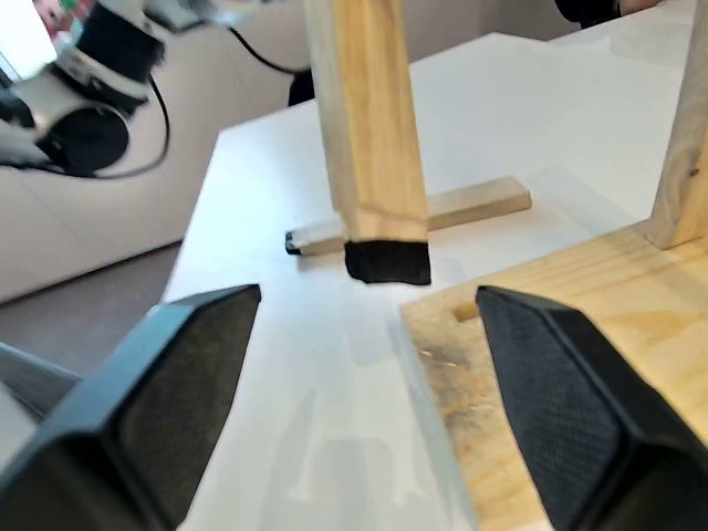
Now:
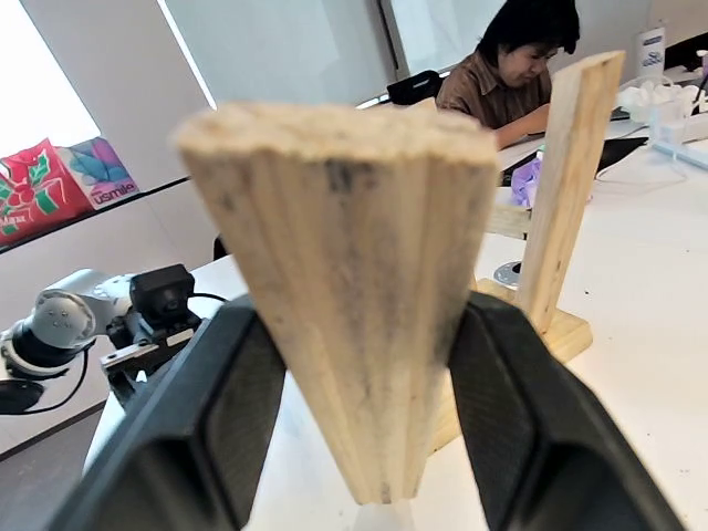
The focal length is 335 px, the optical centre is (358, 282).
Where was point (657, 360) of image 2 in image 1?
out of view
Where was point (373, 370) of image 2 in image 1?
moved
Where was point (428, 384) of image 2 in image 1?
moved
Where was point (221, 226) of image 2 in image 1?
moved
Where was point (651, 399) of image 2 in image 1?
out of view
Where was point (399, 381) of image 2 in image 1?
moved
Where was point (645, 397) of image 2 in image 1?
out of view
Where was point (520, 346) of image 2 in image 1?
on the gripper
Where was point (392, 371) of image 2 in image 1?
moved
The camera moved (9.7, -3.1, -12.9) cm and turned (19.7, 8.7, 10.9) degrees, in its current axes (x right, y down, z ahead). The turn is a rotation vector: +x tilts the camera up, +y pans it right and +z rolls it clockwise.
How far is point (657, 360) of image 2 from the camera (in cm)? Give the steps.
Same point in image 1: out of view, so can't triangulate
Depth by eye ~ 27.2 cm
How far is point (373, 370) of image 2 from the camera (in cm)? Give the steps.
Same point in image 1: it moved, so can't triangulate
Depth by eye ~ 7.9 cm
